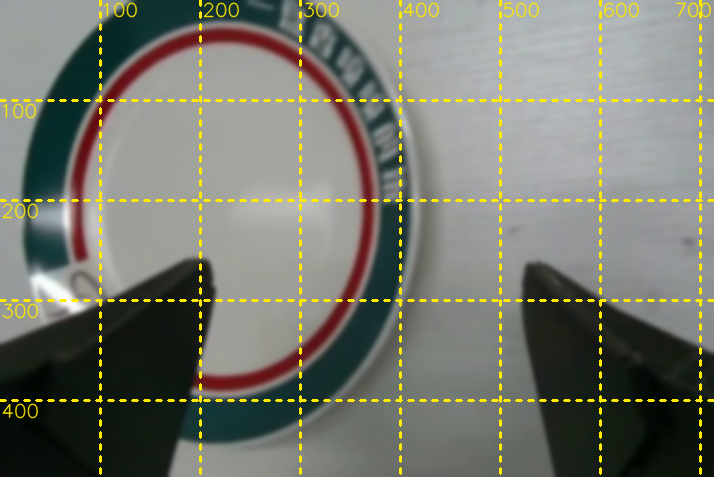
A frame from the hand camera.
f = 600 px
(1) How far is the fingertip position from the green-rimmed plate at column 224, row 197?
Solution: 11.0 cm
